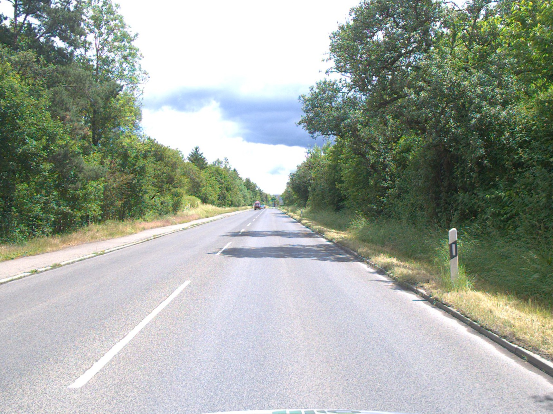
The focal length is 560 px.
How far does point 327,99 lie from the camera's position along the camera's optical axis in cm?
3089

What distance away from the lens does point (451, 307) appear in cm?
825

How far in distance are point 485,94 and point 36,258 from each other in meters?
14.6

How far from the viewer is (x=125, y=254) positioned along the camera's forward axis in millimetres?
19554

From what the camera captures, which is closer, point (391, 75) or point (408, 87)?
point (408, 87)

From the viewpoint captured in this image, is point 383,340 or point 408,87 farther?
point 408,87

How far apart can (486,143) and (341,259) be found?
17.9 ft

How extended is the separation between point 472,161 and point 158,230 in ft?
78.5

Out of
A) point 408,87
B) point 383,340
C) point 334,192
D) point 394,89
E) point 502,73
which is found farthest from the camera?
point 334,192

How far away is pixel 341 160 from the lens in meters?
48.1

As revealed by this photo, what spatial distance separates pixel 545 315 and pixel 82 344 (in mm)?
6041

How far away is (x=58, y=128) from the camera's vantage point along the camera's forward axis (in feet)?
64.8

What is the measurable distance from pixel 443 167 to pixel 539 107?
12.4ft

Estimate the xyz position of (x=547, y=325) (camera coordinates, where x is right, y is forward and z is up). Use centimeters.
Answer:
(317, 648, -132)

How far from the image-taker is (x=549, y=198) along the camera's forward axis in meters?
12.8

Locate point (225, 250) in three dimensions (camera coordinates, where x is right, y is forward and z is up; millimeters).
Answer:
(-1726, 18941, -1415)

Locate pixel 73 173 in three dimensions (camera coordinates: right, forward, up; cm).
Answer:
(-996, 2758, 156)

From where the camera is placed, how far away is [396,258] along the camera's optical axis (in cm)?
1585

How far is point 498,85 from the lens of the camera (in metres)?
16.4

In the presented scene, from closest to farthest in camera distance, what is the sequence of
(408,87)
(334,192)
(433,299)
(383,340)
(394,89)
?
(383,340)
(433,299)
(408,87)
(394,89)
(334,192)

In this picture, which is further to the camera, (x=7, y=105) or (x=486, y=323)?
(x=7, y=105)

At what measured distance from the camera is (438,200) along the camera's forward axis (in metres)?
19.5

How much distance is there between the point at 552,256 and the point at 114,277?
9.06m
